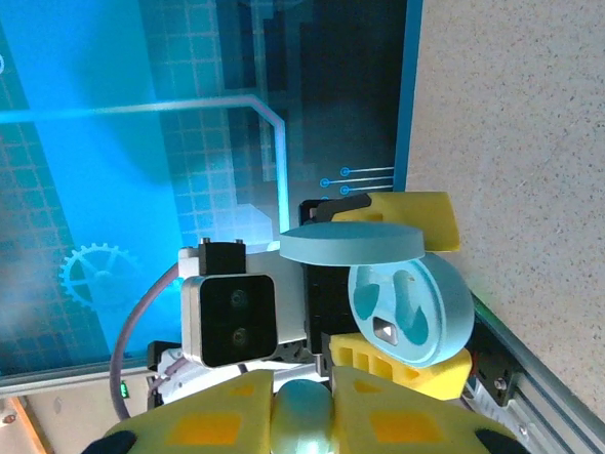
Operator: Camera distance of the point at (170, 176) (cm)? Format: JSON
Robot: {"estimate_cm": 70.5}
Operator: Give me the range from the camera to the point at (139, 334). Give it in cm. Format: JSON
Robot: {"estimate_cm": 82.7}
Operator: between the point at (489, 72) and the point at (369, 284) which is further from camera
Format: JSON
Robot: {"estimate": "point at (489, 72)"}
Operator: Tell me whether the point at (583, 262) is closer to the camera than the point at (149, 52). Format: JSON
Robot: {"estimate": true}
